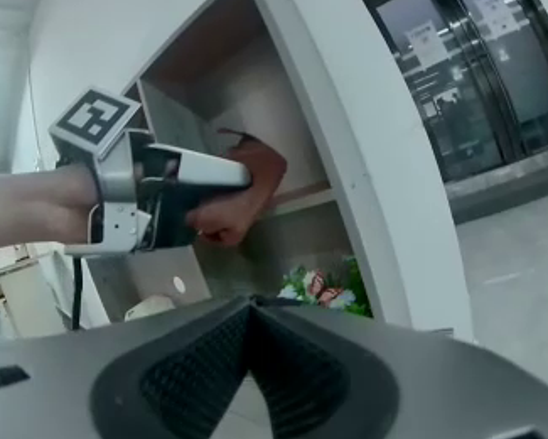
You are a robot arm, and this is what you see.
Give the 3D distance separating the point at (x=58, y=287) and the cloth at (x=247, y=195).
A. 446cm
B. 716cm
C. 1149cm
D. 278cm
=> D
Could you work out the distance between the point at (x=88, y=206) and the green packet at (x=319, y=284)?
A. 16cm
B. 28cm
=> B
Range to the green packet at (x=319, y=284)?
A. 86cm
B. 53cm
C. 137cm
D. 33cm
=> D
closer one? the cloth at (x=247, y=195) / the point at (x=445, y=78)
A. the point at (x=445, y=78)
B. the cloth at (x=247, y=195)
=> B
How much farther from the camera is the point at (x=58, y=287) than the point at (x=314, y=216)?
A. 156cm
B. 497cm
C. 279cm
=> A
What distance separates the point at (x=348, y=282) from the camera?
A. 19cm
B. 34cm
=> B
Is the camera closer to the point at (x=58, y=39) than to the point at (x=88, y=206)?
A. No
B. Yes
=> A
